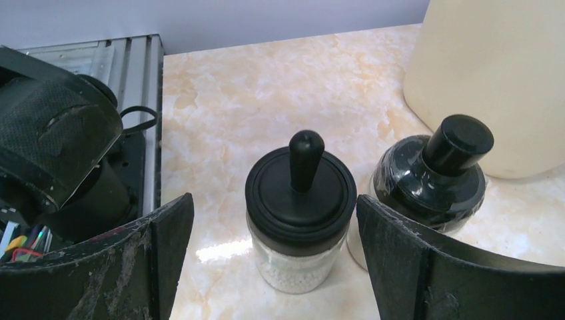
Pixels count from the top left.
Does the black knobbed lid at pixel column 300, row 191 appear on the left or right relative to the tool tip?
right
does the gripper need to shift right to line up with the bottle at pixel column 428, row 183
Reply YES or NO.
YES
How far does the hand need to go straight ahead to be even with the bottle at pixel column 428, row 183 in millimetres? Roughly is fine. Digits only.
9
